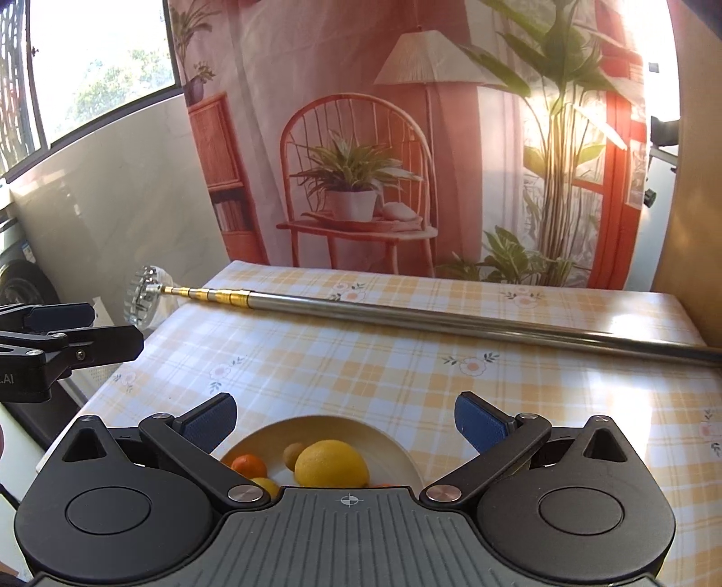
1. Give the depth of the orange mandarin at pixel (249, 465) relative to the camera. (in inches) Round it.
about 11 inches
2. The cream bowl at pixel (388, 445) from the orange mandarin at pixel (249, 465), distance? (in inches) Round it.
about 5 inches
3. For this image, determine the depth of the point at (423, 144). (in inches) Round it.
about 26 inches
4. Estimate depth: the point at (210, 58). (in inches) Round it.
about 28 inches
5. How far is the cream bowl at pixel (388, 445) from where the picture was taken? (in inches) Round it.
about 11 inches
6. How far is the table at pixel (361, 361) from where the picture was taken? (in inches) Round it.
about 16 inches
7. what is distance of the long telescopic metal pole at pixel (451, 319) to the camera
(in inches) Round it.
about 16 inches
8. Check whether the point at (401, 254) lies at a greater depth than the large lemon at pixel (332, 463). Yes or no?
yes
